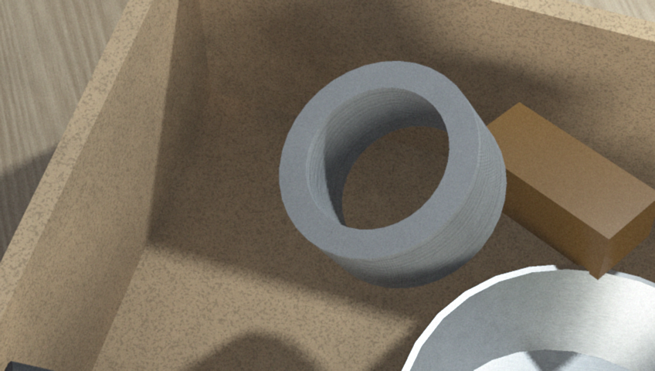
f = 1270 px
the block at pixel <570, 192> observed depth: 0.641 m
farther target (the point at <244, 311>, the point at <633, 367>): the point at <244, 311>
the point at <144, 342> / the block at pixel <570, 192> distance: 0.275 m
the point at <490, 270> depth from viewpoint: 0.783 m
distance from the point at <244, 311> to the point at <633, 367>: 0.235 m
